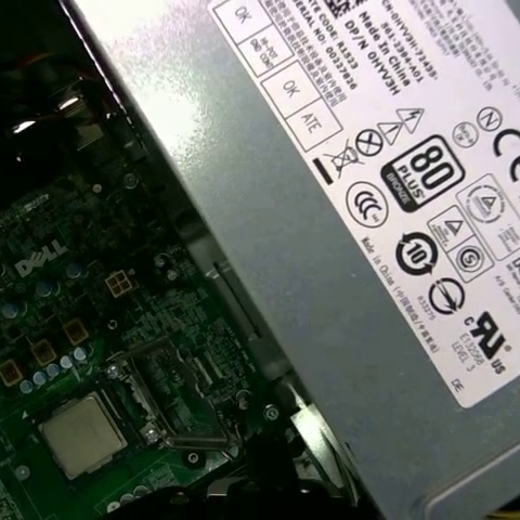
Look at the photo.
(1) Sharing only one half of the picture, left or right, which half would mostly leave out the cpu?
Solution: right
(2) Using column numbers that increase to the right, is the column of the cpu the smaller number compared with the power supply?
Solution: yes
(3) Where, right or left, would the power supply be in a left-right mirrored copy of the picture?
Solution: left
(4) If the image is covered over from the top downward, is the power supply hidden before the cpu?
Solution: yes
